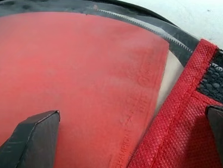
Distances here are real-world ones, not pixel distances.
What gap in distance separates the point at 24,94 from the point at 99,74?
3.8 cm

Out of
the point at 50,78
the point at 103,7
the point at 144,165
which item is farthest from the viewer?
the point at 103,7

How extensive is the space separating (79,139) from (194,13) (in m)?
0.125

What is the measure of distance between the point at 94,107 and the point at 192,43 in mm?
69

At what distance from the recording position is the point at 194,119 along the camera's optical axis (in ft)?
0.346

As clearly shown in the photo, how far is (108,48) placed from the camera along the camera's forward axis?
0.134 meters

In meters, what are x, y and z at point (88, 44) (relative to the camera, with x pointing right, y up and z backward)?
(-0.013, 0.022, -0.135)

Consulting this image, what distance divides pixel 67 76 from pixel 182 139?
2.52 inches

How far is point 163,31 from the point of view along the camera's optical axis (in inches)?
5.69

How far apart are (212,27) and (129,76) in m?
0.081

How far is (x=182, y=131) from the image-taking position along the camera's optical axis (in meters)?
0.102

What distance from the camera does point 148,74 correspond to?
0.122 m

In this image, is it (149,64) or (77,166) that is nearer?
(77,166)

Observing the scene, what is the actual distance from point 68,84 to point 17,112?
0.091 feet

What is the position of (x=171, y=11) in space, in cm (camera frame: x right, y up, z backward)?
(4.4, 5.3, -17.2)

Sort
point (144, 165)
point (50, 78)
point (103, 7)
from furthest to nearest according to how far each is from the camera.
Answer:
1. point (103, 7)
2. point (50, 78)
3. point (144, 165)

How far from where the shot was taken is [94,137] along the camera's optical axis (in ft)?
0.334

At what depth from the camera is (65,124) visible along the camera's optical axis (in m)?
0.105

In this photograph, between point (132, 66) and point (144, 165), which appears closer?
point (144, 165)

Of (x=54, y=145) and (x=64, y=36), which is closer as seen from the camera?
(x=54, y=145)

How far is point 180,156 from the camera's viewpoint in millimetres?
96

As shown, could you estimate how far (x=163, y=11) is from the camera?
17.3 centimetres

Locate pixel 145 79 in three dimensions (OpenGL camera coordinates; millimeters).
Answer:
(17, 2, -120)
